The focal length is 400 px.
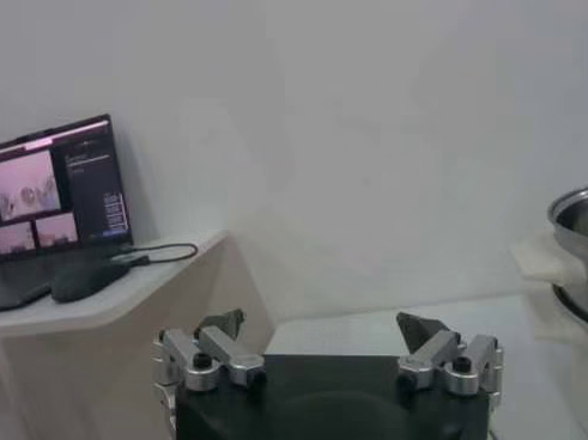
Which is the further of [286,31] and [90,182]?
[90,182]

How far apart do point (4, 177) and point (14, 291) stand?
0.36m

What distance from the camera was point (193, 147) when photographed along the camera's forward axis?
2.427 ft

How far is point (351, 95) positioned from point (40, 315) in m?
0.55

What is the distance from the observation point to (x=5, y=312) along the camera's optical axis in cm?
52.4

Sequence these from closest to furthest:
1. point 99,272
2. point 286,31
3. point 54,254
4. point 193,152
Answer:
point 99,272, point 286,31, point 193,152, point 54,254

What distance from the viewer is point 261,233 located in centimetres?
74.6

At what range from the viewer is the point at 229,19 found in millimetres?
673

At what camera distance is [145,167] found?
0.77m

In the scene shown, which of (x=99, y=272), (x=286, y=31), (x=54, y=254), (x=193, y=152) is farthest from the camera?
(x=54, y=254)

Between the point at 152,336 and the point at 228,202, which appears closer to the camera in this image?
the point at 228,202

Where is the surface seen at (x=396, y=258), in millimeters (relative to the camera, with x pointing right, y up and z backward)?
(184, -69, -695)

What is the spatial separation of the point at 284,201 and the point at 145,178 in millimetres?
282

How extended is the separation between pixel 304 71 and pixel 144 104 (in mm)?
311

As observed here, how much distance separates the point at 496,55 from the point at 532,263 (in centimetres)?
40.3

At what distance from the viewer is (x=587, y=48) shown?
560mm

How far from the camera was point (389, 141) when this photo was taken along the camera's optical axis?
65.6cm

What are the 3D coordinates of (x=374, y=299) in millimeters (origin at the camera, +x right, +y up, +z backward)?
(148, -146, -721)

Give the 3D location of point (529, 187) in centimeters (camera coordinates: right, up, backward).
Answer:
(38.0, 5.3, -61.9)

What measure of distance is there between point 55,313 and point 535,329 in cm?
52.0

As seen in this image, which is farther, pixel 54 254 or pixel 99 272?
pixel 54 254

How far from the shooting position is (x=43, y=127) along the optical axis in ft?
2.64

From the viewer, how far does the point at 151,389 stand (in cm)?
89.1
